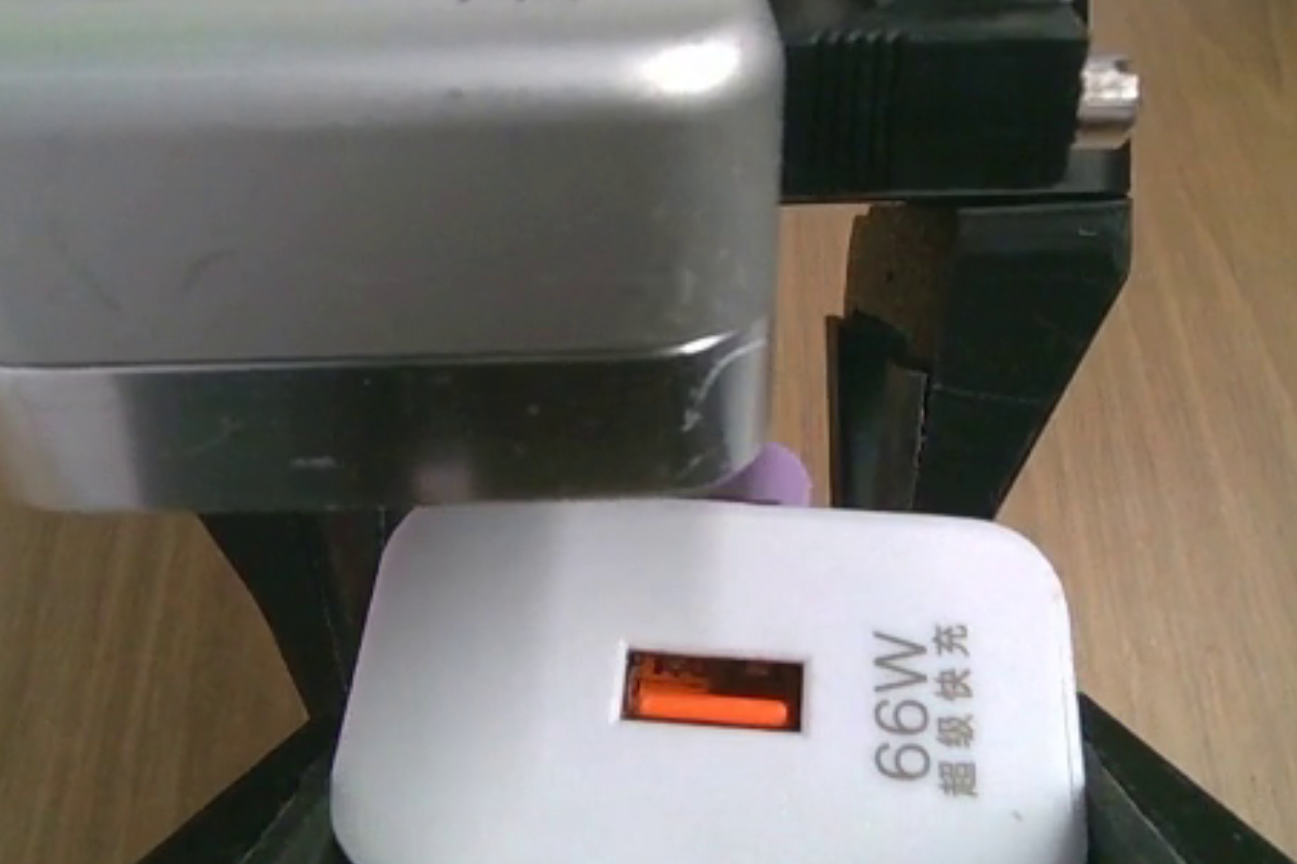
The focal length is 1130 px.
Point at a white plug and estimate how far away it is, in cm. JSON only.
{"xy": [655, 724], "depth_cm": 7.8}
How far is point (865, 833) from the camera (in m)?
0.074
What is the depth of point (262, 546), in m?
0.122
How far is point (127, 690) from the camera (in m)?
0.218
